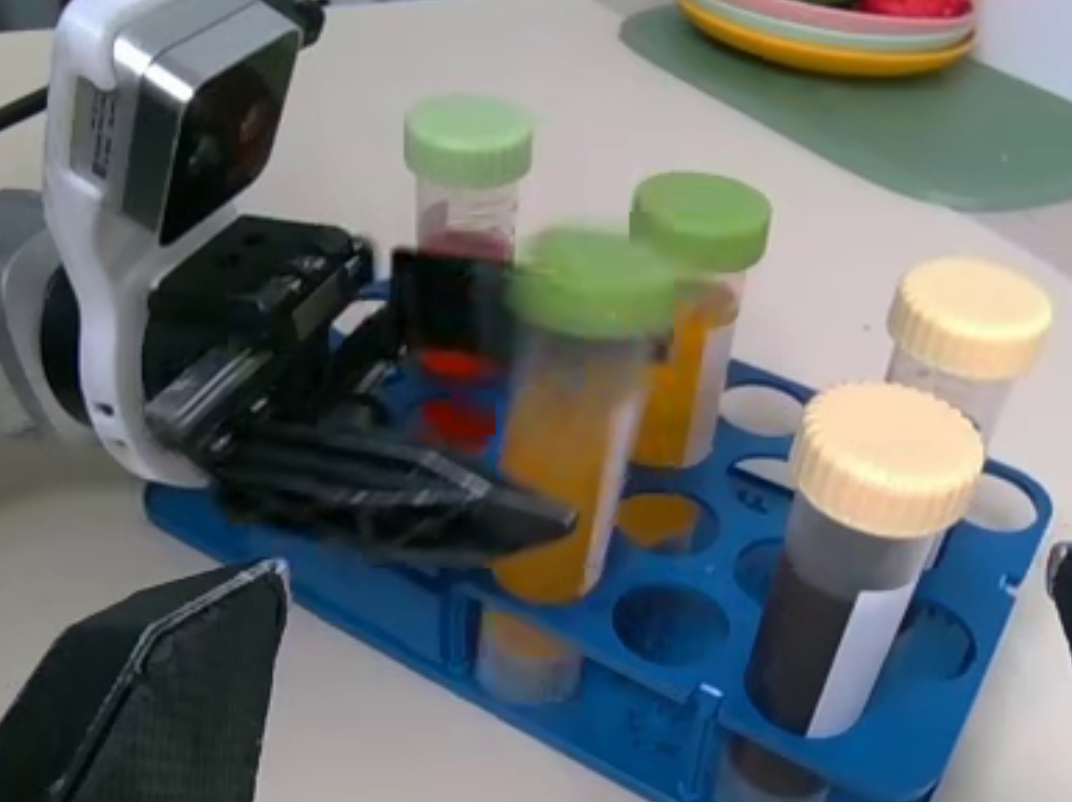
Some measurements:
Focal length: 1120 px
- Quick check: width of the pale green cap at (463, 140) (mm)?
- About 33 millimetres across.
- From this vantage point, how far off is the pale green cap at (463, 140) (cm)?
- Approximately 28.5 centimetres.
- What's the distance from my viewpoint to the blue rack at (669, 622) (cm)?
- 27.3 centimetres from the camera.
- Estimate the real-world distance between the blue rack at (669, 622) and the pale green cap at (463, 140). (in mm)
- It comes to 133 millimetres.
